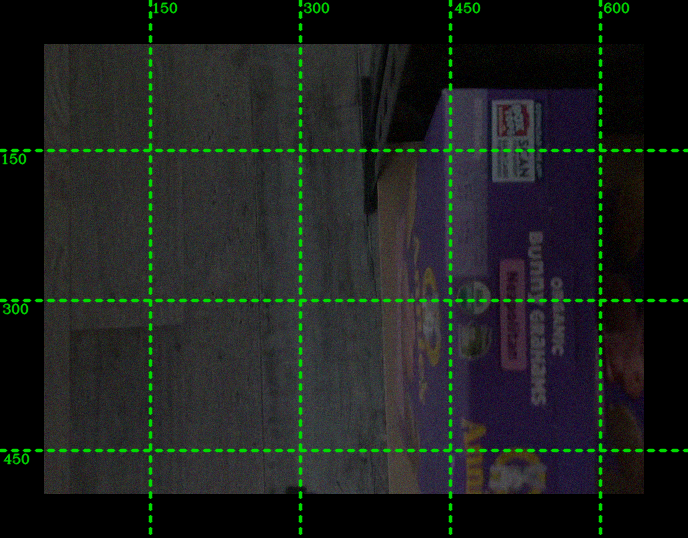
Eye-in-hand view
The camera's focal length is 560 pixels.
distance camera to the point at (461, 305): 0.17 meters
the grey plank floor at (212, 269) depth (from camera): 0.44 meters
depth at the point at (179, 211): 0.44 meters
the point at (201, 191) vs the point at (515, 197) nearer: the point at (515, 197)
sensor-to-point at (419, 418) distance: 0.23 meters
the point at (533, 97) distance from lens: 0.17 meters
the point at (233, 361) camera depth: 0.43 meters
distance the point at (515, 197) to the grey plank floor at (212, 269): 0.31 meters
